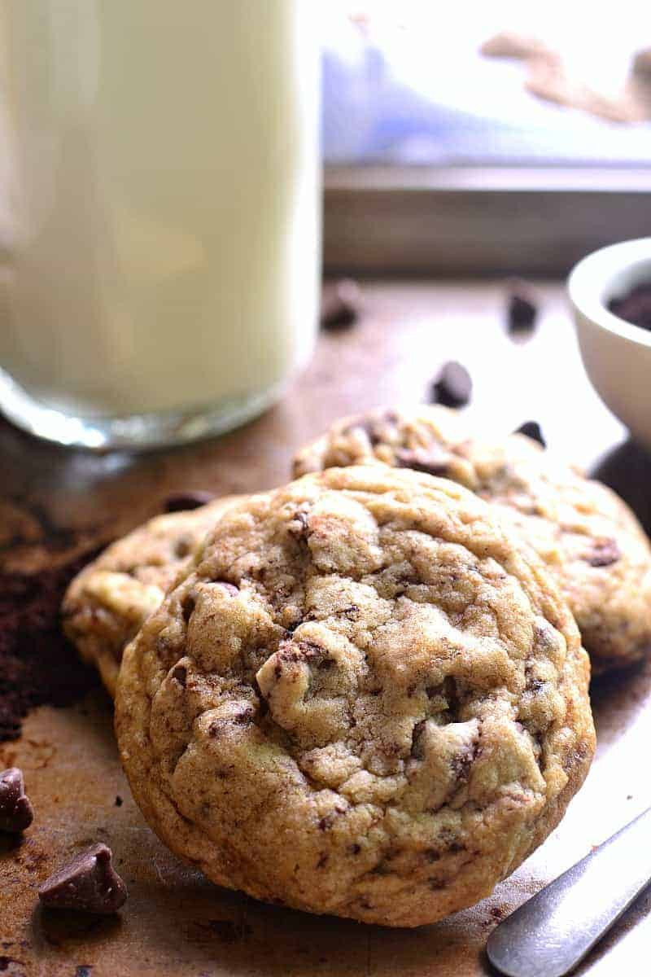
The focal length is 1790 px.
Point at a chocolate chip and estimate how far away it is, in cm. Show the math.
Pixel: (86, 884)
Edges: (38, 895), (119, 876)
Apparent span = √((119 - 38)² + (895 - 876)²) = 83 px
Physical span ≈ 1.3 cm
Depth = focal length × physical span / apparent span = 1790 × 1.3 / 83 = 28.0 cm
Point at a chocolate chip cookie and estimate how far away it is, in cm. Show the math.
Pixel: (358, 699)
Edges: (120, 746), (585, 653)
Apparent span = √((585 - 120)² + (746 - 653)²) = 474 px
Physical span ≈ 7.1 cm
Depth = focal length × physical span / apparent span = 1790 × 7.1 / 474 = 26.8 cm
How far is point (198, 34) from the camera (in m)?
0.340
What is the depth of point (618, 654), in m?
0.314
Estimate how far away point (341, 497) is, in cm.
29.1
